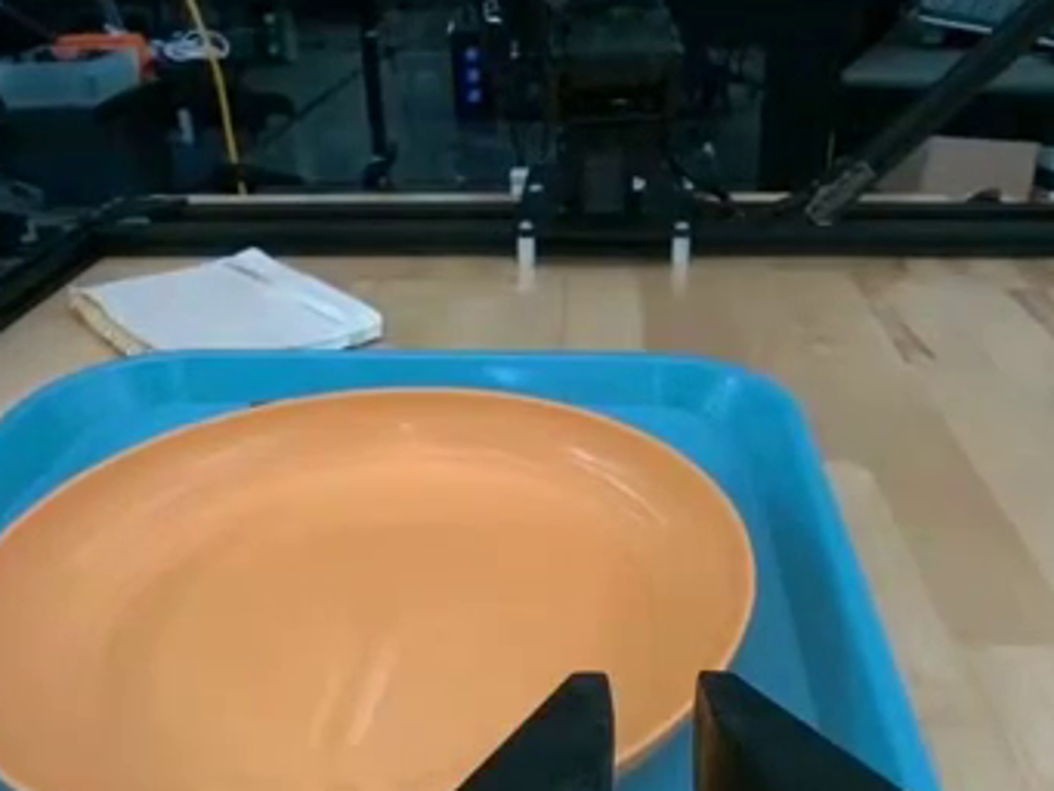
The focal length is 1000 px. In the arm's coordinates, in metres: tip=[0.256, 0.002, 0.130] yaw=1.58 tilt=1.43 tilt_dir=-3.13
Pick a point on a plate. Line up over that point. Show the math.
Plate: at (261, 628)
Spot straight below the gripper: below the picture
Gap right in the picture ≈ -0.111 m
Gap up in the picture ≈ 0.204 m
Picture right, in the arm's axes = (cos(yaw), sin(yaw)) = (cos(1.58), sin(1.58)) = (-0.009, 1.000)
Picture up, in the arm's axes = (-sin(yaw), cos(yaw)) = (-1.000, -0.009)
Move = gap right × picture right + gap up × picture up = -0.111 × (-0.009, 1.000) + 0.204 × (-1.000, -0.009) = (-0.203, -0.113) m
New position = tip + move = (0.256, 0.002) + (-0.203, -0.113) = (0.053, -0.111) m
Distance to move = √((-0.203)² + (-0.113)²) = 0.232 m
Lined up before the move (within 0.02 m)? 0.232 ≥ 0.02, so no
